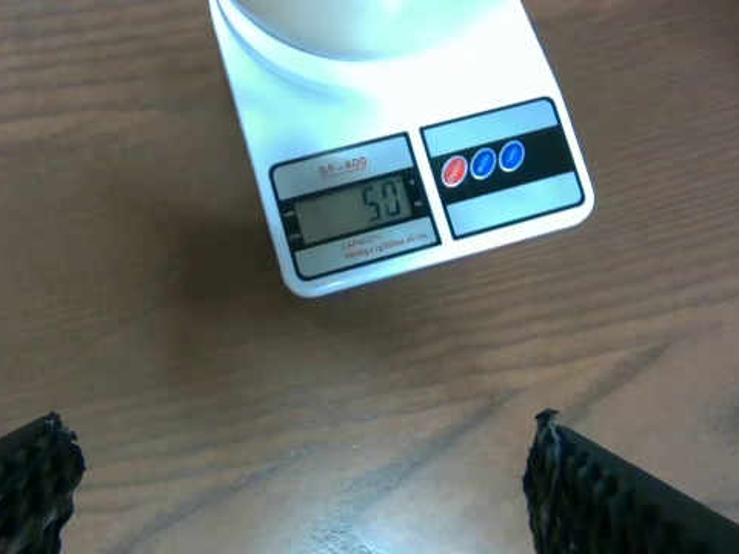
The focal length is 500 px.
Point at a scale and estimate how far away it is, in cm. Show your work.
Position in the image: (417, 160)
Opposite edges: (249, 152), (549, 70)
Span in pixels = sqrt((549 - 249)^2 + (152 - 70)^2) = 311 px
Actual span: about 14.9 cm
Depth = focal length * actual span / span in pixels = 500 * 14.9 / 311 = 24.0 cm
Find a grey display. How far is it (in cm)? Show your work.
Position in the image: (370, 205)
Opposite edges: (298, 224), (407, 194)
Span in pixels = sqrt((407 - 298)^2 + (224 - 194)^2) = 113 px
Actual span: about 5.1 cm
Depth = focal length * actual span / span in pixels = 500 * 5.1 / 113 = 22.6 cm
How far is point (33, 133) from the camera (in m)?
0.25
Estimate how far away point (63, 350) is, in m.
0.23
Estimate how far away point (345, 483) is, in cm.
21.7
